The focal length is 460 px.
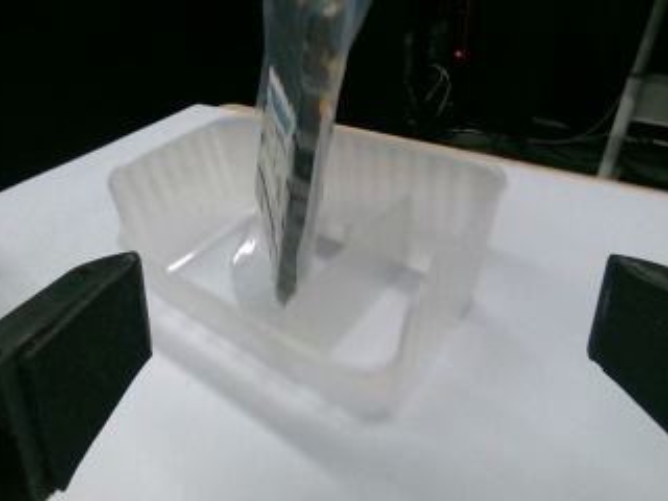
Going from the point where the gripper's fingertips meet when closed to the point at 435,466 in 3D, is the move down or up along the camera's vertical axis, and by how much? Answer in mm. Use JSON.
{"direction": "down", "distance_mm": 100}

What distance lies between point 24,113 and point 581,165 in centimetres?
177.0

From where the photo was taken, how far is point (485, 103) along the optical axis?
73.25 inches

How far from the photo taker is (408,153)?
0.300 m

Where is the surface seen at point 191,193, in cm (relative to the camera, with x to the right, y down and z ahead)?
(-11.3, -4.5, 35.6)

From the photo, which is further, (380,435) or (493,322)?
(493,322)

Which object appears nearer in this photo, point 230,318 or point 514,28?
point 230,318

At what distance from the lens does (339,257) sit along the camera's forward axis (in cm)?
26.3

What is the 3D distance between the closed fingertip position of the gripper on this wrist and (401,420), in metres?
0.161

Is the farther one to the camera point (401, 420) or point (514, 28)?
point (514, 28)

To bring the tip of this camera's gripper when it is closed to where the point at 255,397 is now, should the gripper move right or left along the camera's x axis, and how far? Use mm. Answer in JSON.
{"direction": "left", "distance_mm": 53}

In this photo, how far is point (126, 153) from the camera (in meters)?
0.560

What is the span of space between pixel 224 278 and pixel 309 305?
11.4 centimetres

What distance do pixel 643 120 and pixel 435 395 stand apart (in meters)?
1.536

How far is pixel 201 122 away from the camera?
0.616m

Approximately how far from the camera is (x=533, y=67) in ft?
4.919

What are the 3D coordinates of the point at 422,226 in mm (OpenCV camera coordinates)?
(62, -17, 317)

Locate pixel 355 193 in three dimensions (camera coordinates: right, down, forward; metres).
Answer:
(0.017, -0.044, 0.349)

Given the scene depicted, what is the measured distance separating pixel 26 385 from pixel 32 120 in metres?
1.251

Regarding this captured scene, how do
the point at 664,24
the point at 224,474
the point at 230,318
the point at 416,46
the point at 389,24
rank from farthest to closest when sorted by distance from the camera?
the point at 416,46, the point at 389,24, the point at 664,24, the point at 230,318, the point at 224,474

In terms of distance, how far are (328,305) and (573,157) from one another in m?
1.780

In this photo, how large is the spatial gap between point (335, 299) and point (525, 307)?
128 mm

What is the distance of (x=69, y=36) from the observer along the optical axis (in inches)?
42.52

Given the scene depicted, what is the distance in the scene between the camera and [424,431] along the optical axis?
23.9 centimetres

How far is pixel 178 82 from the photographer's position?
4.525ft

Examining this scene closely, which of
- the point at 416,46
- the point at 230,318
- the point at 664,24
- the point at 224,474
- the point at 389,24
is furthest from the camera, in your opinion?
the point at 416,46

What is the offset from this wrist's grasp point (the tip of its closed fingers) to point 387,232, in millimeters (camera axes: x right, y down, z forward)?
(27, -18, 183)
